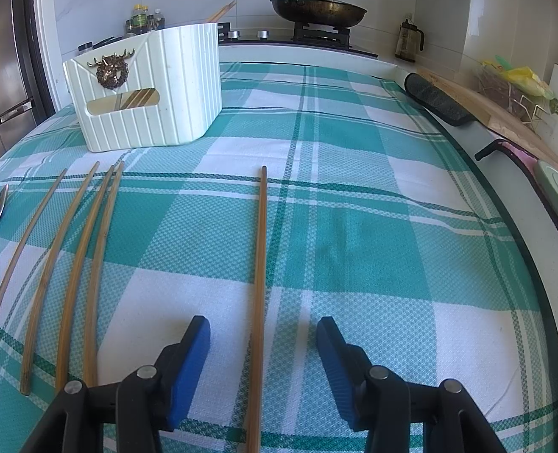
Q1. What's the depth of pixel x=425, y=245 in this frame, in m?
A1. 0.163

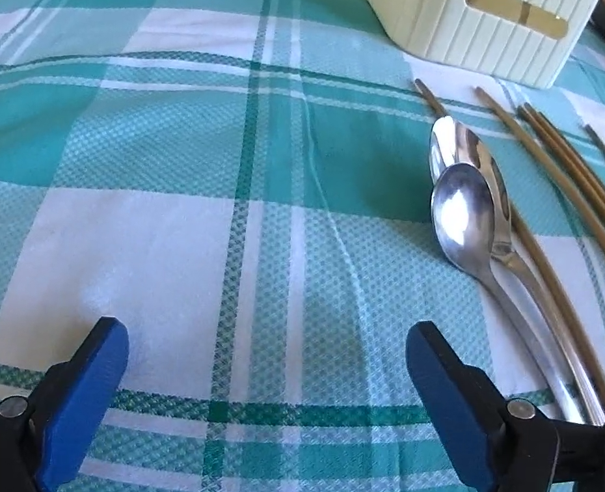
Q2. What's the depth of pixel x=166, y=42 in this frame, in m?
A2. 0.207

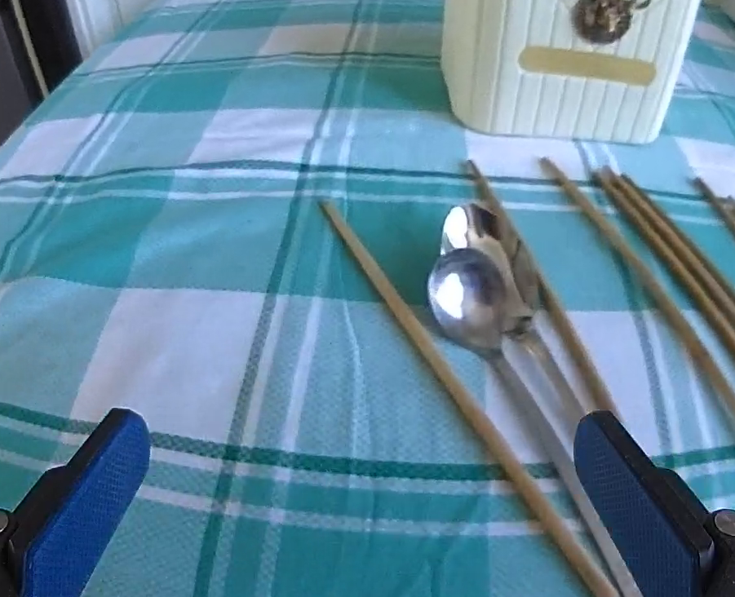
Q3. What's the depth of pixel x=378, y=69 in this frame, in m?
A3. 0.376

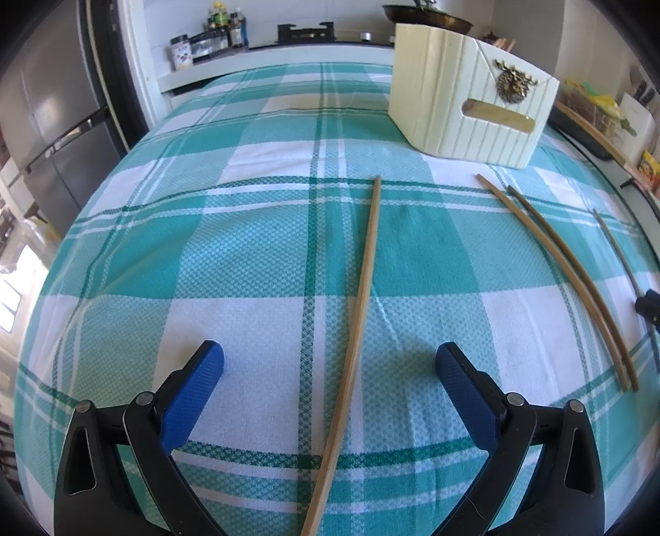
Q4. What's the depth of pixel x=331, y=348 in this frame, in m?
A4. 0.113

